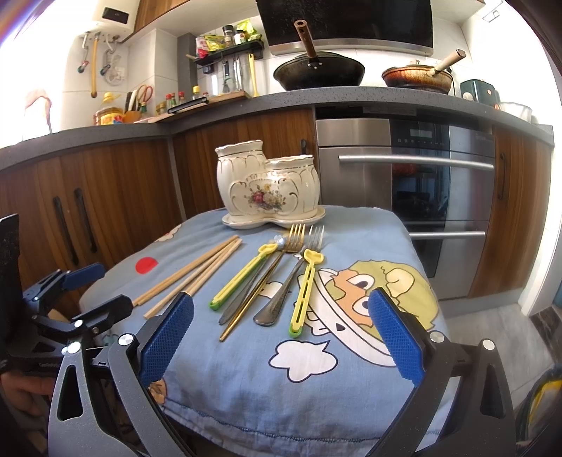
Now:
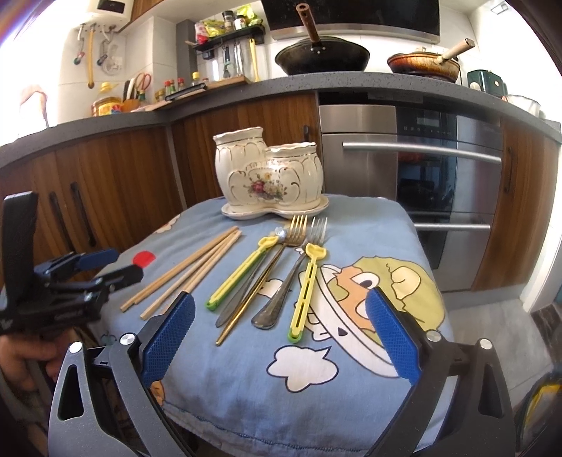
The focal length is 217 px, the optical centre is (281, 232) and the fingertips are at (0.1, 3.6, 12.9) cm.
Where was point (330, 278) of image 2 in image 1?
[328, 280]
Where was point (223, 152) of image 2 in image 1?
[225, 164]
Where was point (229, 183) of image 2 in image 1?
[231, 194]
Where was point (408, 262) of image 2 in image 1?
[402, 264]
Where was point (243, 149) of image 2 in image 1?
[244, 161]
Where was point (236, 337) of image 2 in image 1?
[239, 334]
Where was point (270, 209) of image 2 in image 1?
[270, 219]
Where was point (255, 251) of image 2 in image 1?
[255, 257]
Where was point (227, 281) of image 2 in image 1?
[229, 284]
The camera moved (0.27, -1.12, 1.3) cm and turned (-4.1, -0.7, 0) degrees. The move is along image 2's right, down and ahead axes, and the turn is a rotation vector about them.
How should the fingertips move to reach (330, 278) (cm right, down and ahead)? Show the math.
Match in image 1: (328, 280)
Lens distortion: small
Corrected for the turn = (328, 280) rotated by (4.1, 0.7, 0) degrees = (330, 264)
Shift in y = 264 - 278 = -14 px
Pixels from centre = 264 - 232 = 32 px
Depth = (focal length × move down - pixels from centre × move ahead) / shift = (217 × (-1.12) - 32 × 1.3) / (-14) = (-243.04 - 41.6) / (-14) = -284.64 / (-14) = 20.3 cm
Right of the camera ≈ 4.8 cm
Down from the camera ≈ 4.5 cm
From the fingertips = (right, down, depth) - fingertips = (4.8, 4.5, 20.3) - (0.1, 3.6, 12.9) = (4.7, 0.9, 7.4) cm
Is that point where the fingertips would close? no
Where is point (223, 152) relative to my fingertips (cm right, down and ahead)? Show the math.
Match in image 1: (225, 164)
Lens distortion: small
Corrected for the turn = (225, 164) rotated by (4.1, 0.7, 0) degrees = (226, 147)
Shift in y = 147 - 152 = -5 px, too small to triangulate
Depth by eye ≈ 31.3 cm
Right of the camera ≈ -9.0 cm
Down from the camera ≈ -12.4 cm
From the fingertips = (right, down, depth) - fingertips = (-9.0, -12.4, 31.3) - (0.1, 3.6, 12.9) = (-9.1, -16.0, 18.4) cm
Is that point where the fingertips would close? no
